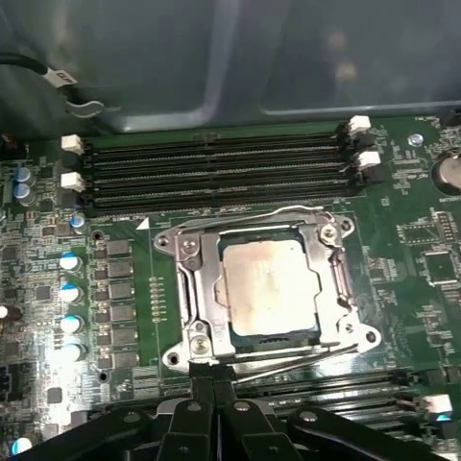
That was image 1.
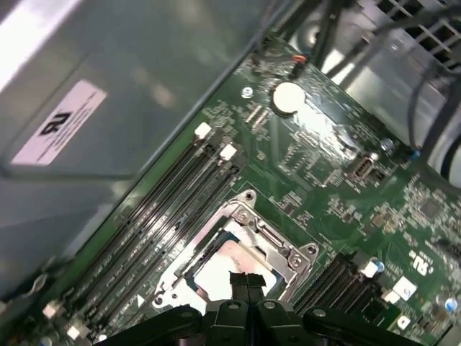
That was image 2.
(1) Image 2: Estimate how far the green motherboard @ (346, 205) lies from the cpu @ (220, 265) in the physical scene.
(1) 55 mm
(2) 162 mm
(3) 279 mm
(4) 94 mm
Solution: 4
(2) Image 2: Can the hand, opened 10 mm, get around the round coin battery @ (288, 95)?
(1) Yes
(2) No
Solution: 2
